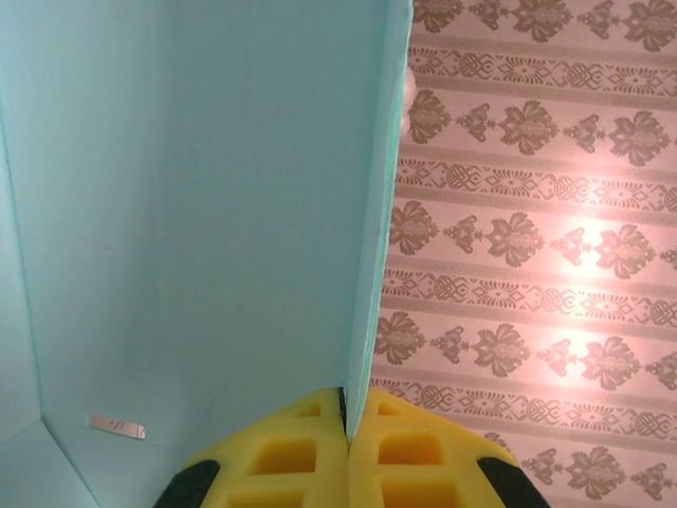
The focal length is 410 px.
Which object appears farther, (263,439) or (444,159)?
(444,159)

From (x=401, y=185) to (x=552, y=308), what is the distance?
0.25 meters

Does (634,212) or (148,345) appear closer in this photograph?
(148,345)

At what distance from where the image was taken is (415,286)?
0.53m

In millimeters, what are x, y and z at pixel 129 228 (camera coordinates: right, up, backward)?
(-62, 8, -121)

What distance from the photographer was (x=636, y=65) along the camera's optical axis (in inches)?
20.08

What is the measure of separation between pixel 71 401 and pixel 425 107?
495 mm

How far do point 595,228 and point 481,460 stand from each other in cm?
54.7

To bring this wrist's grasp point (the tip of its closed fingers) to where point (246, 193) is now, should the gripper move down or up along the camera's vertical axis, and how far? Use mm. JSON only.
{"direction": "up", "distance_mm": 52}

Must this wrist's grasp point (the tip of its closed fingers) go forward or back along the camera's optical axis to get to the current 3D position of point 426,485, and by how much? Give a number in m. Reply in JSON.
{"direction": "back", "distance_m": 0.036}

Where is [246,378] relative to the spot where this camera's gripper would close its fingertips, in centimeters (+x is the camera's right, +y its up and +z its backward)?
(-2.8, 0.0, -2.5)

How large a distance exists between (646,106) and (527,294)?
0.911 feet

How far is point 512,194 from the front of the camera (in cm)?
52.0

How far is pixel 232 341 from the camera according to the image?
0.391 ft

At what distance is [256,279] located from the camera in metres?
0.11

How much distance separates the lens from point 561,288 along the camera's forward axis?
20.43 inches

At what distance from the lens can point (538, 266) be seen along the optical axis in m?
0.52

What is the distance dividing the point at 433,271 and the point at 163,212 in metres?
0.44

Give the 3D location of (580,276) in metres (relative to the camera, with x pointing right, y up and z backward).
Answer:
(0.301, -0.029, -0.518)

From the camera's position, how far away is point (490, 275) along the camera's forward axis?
0.52m

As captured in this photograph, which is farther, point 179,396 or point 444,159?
point 444,159

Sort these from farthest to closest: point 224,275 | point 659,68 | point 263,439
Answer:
point 659,68, point 224,275, point 263,439

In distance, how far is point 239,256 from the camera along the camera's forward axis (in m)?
0.12

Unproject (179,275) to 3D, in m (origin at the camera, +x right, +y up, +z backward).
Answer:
(-0.049, -0.007, -0.124)

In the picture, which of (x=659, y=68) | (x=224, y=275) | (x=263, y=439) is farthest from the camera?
(x=659, y=68)

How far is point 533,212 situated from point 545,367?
198 mm

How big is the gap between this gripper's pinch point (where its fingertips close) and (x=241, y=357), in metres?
0.04
